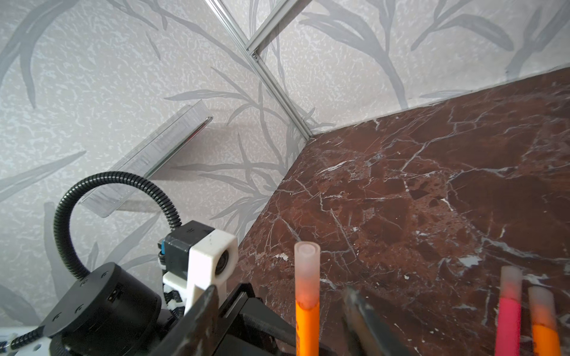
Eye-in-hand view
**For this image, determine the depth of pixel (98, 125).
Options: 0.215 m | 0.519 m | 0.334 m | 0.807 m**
0.519 m

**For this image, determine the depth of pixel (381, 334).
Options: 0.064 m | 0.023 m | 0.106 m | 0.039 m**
0.064 m

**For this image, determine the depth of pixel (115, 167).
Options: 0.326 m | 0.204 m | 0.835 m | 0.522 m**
0.522 m

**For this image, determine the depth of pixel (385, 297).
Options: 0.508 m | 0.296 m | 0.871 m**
0.296 m

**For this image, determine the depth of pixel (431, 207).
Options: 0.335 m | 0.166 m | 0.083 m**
0.335 m

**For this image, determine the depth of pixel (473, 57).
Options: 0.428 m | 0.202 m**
0.428 m

